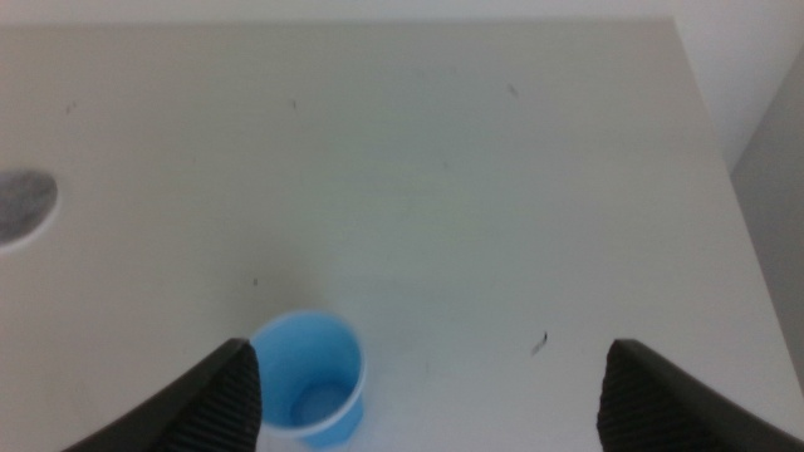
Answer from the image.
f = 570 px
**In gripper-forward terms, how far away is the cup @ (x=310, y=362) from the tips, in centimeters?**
20.0

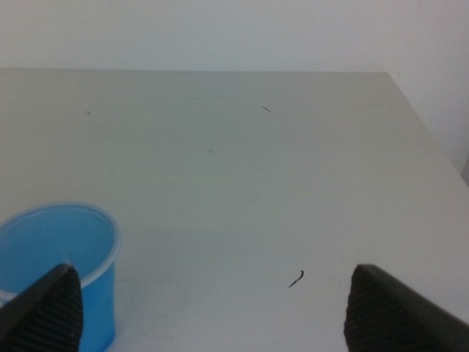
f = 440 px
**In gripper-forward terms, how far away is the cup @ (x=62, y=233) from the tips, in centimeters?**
13.1

